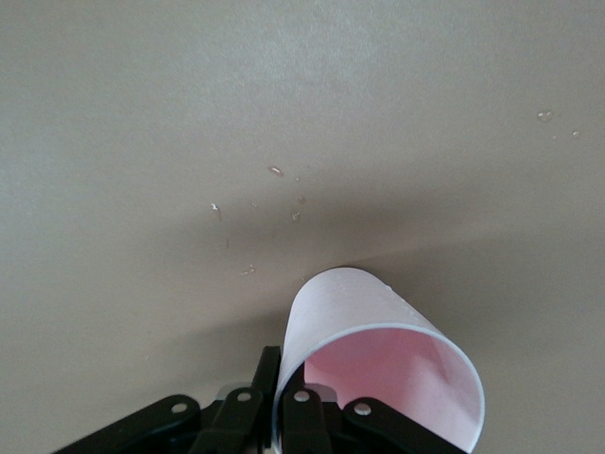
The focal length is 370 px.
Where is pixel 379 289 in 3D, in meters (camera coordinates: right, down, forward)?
(0.034, 0.027, 0.166)

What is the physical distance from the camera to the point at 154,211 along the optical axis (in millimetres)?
195

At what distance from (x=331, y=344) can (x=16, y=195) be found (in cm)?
19.0

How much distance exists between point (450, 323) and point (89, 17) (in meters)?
0.242

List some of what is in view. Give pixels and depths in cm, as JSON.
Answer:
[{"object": "pink cup", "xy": [378, 358], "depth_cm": 19.8}]

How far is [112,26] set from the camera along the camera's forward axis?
17.3 cm

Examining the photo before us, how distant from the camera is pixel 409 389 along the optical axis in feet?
0.552

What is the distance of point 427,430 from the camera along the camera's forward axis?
0.327ft

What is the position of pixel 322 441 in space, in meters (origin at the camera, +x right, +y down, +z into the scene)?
(0.004, 0.052, 0.089)

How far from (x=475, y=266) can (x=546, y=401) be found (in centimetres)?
9.8

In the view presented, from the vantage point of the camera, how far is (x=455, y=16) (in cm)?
16.7

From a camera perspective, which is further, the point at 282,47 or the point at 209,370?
the point at 209,370

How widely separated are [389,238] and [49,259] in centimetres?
18.9

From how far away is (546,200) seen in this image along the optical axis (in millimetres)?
185

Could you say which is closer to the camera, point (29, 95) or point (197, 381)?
point (29, 95)

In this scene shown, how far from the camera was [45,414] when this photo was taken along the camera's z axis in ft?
0.753

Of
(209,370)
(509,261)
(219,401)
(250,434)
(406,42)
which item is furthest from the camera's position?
(209,370)

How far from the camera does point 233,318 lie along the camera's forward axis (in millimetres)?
208
